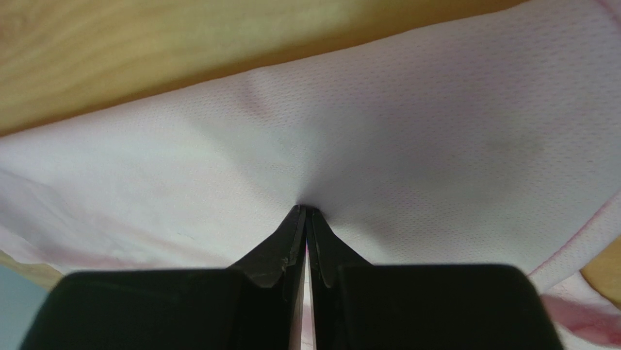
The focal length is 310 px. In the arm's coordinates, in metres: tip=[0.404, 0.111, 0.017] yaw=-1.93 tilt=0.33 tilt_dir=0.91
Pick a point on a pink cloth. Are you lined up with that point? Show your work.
Pink cloth: pixel (436, 131)
Spot straight below the gripper: (305, 210)
Offset right in the image ≈ 0.045 m
Offset up in the image ≈ 0.056 m
Image right, in the arm's axes = (cos(yaw), sin(yaw)) = (cos(-1.93), sin(-1.93)) = (-0.352, -0.936)
Image up, in the arm's axes = (-sin(yaw), cos(yaw)) = (0.936, -0.352)
Move = offset right × image right + offset up × image up = 0.045 × (-0.352, -0.936) + 0.056 × (0.936, -0.352) = (0.037, -0.062) m
Goal = tip + move = (0.404, 0.111) + (0.037, -0.062) = (0.441, 0.049) m
Length of the move = √(0.037² + (-0.062)²) = 0.072 m
Lined up (within 0.02 m)? 0.072 ≥ 0.02, so no
